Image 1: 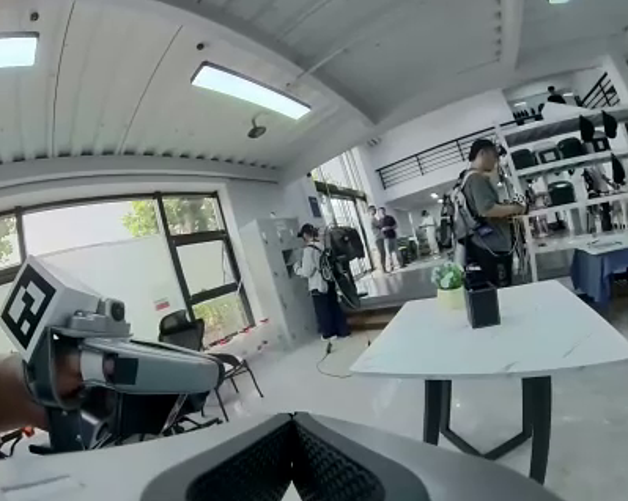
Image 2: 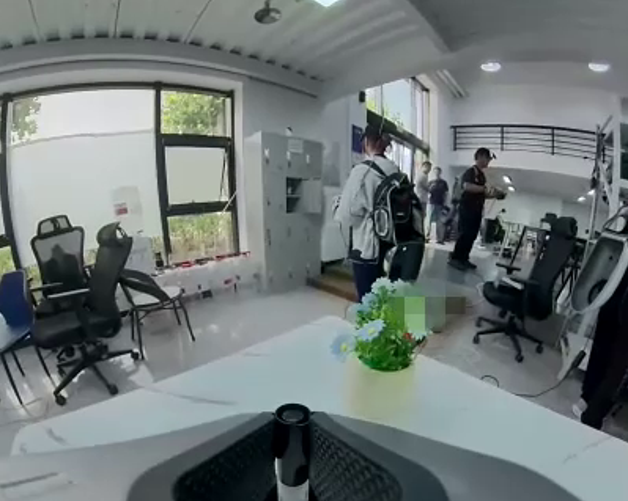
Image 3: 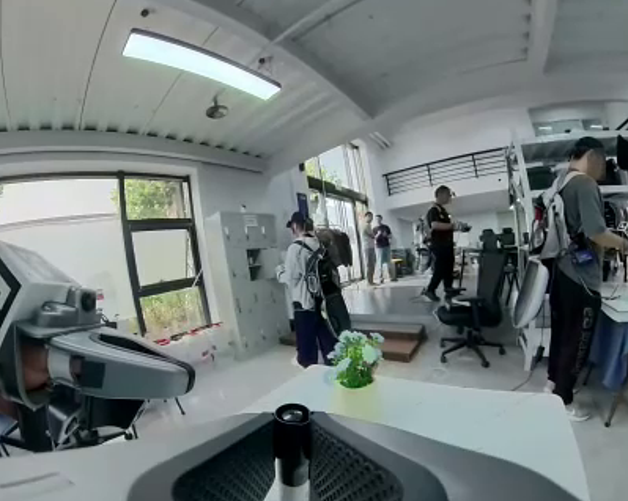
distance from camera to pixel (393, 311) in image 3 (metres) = 3.1
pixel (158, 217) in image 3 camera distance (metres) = 2.8
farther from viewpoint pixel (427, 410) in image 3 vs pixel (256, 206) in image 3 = pixel (256, 206) in image 3
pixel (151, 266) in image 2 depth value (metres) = 2.0
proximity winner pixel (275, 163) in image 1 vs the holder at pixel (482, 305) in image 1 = holder at pixel (482, 305) in image 1
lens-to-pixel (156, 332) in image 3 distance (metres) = 2.5
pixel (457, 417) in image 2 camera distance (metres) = 0.3
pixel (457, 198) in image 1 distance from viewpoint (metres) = 1.9
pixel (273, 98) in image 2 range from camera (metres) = 3.0
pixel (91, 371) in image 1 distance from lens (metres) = 0.1
